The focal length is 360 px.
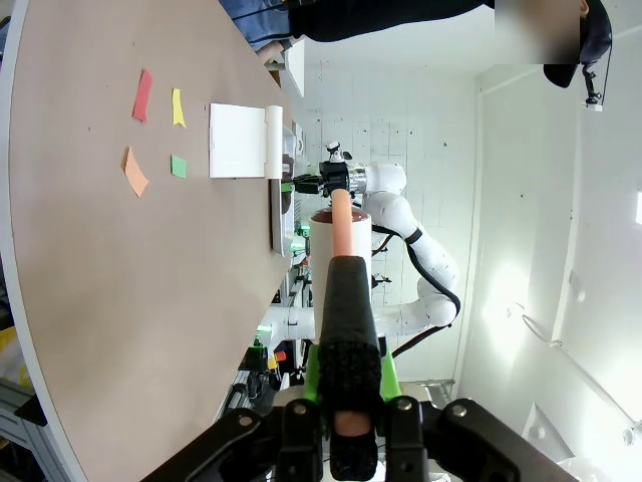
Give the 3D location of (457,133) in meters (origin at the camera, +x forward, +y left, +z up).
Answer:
(3.762, -1.541, 1.273)

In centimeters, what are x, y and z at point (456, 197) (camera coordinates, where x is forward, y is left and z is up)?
(388.5, -153.4, 55.4)

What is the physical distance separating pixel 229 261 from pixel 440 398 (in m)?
4.316

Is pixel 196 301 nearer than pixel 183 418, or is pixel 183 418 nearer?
pixel 183 418

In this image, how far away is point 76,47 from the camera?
0.592ft

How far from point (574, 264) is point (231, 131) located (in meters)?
2.437

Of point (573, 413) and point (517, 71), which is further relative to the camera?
point (517, 71)

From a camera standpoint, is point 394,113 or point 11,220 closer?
point 11,220

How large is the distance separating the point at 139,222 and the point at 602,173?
2.388m

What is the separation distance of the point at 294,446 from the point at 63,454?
214 millimetres

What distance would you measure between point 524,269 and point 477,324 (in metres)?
1.153

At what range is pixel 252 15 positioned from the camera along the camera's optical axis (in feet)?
2.135

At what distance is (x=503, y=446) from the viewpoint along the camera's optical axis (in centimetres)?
7.4

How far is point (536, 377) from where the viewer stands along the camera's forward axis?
242.6 centimetres

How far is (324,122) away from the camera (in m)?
3.865

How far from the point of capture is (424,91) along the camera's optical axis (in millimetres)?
3717

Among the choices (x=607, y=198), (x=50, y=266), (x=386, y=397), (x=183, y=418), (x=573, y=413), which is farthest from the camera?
(x=573, y=413)

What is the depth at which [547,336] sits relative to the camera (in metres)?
2.334

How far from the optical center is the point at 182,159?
0.381 m

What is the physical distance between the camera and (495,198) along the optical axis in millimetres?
3378

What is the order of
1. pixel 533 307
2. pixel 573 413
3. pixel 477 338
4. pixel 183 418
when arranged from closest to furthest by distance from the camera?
pixel 183 418
pixel 573 413
pixel 533 307
pixel 477 338

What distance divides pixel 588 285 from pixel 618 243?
15.48 inches

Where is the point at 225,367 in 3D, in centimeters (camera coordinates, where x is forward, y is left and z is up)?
(54.4, 15.2, -19.1)
